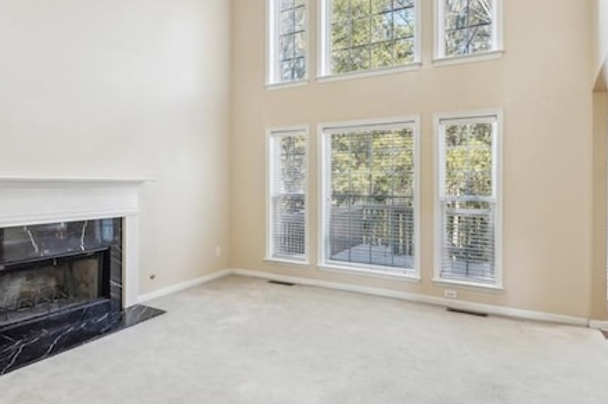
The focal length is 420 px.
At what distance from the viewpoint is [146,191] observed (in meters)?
4.74

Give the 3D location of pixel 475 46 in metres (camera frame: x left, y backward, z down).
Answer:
(-1.87, -4.49, -1.71)

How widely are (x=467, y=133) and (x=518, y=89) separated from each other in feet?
2.13

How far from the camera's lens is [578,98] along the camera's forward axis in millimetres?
3976

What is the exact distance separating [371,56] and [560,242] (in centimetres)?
290

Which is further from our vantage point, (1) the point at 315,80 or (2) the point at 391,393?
(1) the point at 315,80

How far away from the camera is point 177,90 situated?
5.04 m

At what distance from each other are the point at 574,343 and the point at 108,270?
4402 mm

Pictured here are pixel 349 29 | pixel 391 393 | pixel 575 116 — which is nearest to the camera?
pixel 391 393

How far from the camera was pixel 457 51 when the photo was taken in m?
4.57

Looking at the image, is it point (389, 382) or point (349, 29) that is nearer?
point (389, 382)

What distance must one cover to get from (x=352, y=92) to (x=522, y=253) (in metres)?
2.60

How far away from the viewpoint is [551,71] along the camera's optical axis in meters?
4.06

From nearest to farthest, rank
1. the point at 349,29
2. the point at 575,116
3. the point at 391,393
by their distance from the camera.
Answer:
the point at 391,393 < the point at 575,116 < the point at 349,29

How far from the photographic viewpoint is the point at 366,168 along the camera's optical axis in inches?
202

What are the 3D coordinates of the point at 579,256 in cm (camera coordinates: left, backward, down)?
(-261, -407, 51)

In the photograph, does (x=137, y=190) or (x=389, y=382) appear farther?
(x=137, y=190)

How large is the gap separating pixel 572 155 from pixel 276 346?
329cm

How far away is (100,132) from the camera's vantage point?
417 cm

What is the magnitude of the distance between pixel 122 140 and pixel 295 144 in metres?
2.20

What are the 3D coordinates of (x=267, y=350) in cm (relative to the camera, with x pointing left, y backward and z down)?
(29, -343, 119)

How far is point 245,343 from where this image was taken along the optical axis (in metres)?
3.57

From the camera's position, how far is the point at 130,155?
14.8 ft
